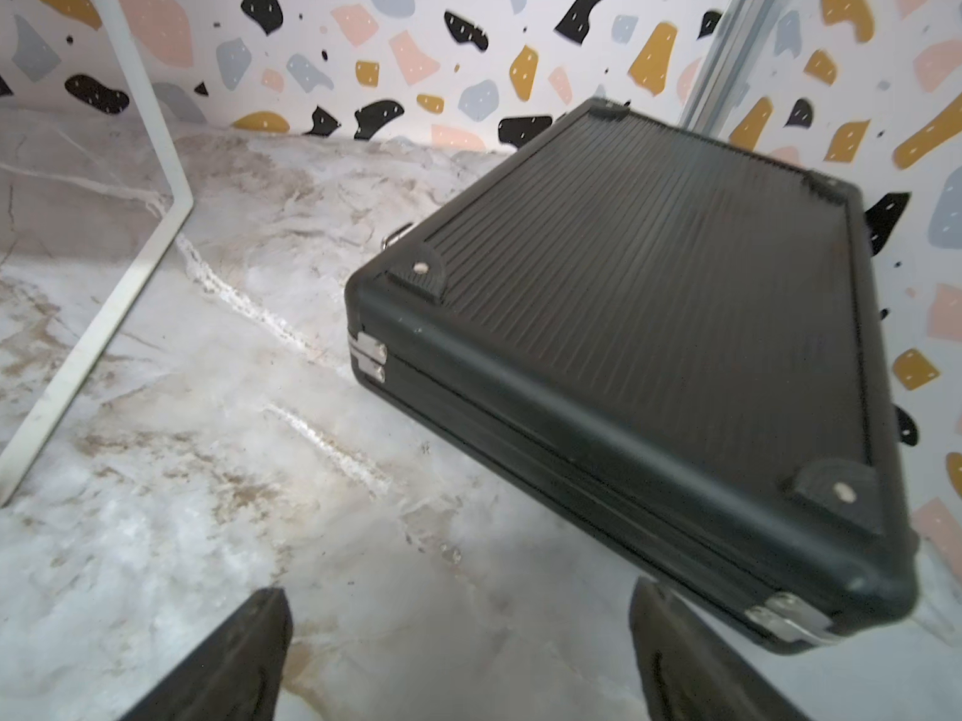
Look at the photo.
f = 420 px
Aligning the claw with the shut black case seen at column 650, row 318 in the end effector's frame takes 0.074 m to the right and 0.028 m up.
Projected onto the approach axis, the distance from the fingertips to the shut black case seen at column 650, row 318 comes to 0.097 m.
